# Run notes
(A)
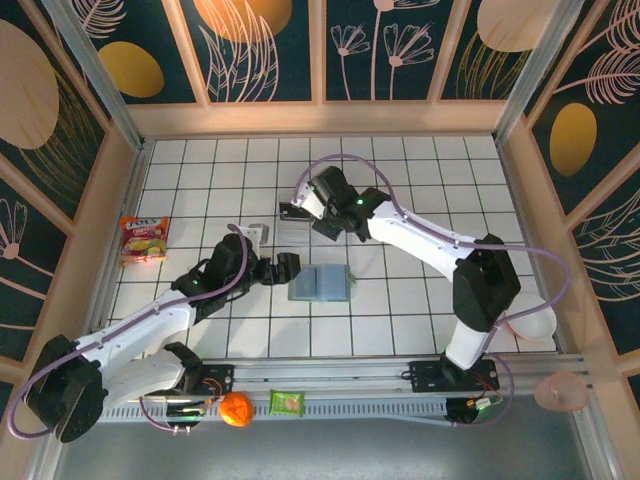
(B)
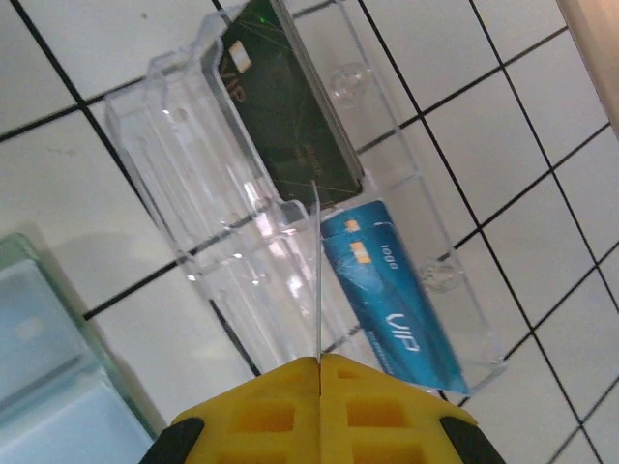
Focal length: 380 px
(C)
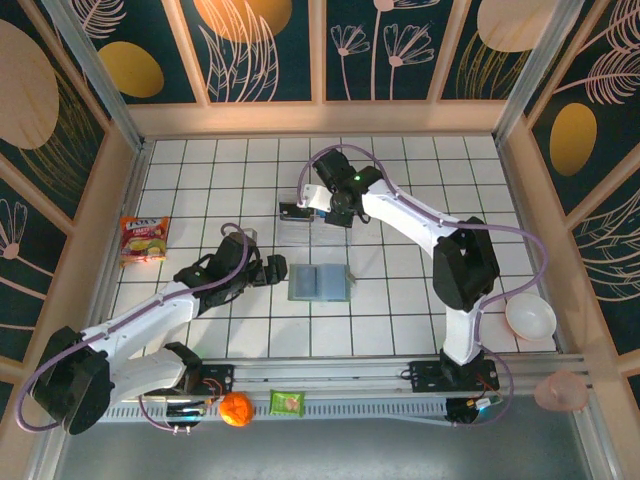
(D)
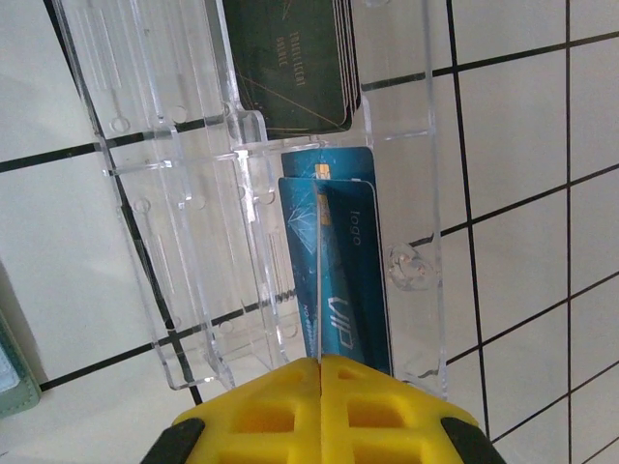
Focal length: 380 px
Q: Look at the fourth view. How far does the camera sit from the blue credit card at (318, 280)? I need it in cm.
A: 13.9 centimetres
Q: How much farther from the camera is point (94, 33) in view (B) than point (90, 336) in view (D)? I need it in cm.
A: 2.9 centimetres
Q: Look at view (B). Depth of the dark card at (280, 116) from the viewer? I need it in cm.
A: 16.5 centimetres
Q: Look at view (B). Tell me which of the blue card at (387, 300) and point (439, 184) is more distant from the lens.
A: Point (439, 184)
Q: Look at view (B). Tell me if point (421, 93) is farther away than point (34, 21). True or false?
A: True
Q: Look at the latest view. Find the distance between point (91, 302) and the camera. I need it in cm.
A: 17.8 centimetres
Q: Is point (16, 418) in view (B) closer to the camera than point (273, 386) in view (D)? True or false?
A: False
